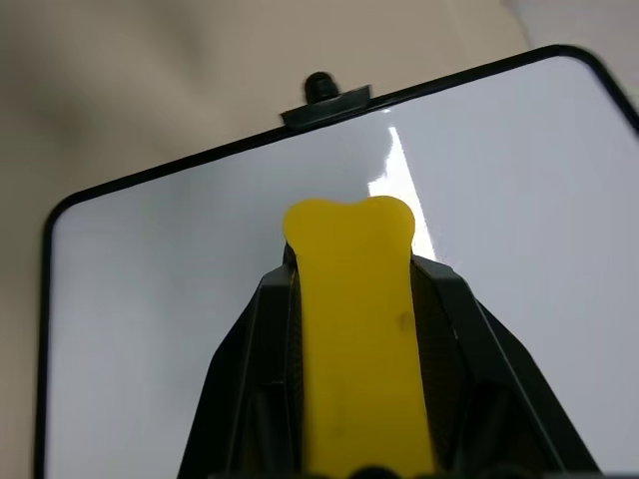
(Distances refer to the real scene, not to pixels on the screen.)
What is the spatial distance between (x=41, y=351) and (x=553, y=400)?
4.99 inches

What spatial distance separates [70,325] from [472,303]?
0.113 metres

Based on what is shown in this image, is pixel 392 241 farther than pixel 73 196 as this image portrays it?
No

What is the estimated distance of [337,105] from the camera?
11.7 cm

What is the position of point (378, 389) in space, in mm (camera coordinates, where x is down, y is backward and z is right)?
(29, -75, 12)

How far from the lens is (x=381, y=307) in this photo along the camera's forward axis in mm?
84

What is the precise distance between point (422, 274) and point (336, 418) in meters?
0.035

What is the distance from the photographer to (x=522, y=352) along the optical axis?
67mm

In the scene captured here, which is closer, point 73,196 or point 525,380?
point 525,380

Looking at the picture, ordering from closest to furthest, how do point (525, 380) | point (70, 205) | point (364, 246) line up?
1. point (525, 380)
2. point (364, 246)
3. point (70, 205)

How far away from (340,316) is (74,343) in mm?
85

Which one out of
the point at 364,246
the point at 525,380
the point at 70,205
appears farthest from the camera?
the point at 70,205

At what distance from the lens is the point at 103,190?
13.0 cm

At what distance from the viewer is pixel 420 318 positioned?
8.3 centimetres

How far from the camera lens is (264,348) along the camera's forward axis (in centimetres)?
6.8

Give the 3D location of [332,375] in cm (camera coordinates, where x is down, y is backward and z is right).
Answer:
(2.6, -7.6, 0.4)

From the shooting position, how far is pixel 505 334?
7.0cm

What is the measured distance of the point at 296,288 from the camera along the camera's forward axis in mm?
86

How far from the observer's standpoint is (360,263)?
88mm

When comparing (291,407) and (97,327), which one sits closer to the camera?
(291,407)

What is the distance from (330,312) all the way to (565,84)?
108mm

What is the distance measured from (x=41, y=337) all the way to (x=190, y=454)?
85mm

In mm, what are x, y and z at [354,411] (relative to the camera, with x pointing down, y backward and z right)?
(32, -73, 8)
